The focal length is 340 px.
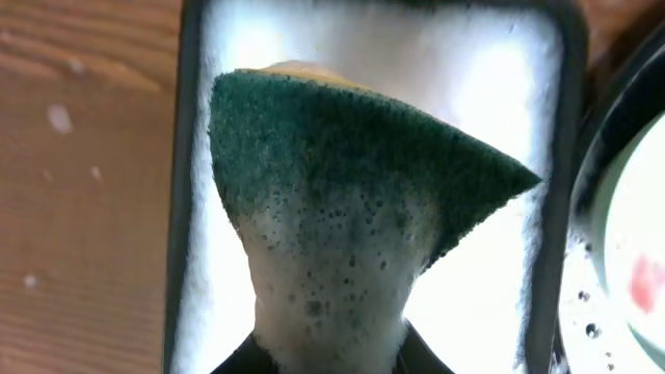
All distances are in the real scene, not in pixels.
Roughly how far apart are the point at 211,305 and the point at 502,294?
0.498ft

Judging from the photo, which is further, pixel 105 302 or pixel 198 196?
pixel 105 302

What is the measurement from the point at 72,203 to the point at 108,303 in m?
0.065

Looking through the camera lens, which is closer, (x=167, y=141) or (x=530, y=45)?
(x=530, y=45)

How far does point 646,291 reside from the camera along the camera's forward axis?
19.1cm

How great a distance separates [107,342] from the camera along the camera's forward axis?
0.205 meters

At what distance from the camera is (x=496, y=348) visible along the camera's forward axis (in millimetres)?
176

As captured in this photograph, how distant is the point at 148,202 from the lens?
0.200 m

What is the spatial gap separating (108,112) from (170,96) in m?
0.039

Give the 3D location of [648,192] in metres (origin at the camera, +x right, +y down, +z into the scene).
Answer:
(0.177, 0.003, 0.189)

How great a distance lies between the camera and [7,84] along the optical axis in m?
0.197

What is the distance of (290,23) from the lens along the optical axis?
0.567 feet

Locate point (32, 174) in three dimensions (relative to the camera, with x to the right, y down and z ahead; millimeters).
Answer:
(-181, -8, 200)

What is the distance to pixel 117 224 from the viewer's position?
201mm

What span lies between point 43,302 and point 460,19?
0.290 m

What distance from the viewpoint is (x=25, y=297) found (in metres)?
0.204

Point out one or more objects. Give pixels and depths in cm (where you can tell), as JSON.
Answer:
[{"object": "white tray", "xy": [499, 84], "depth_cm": 17.0}, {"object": "foamy green sponge", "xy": [353, 178]}]
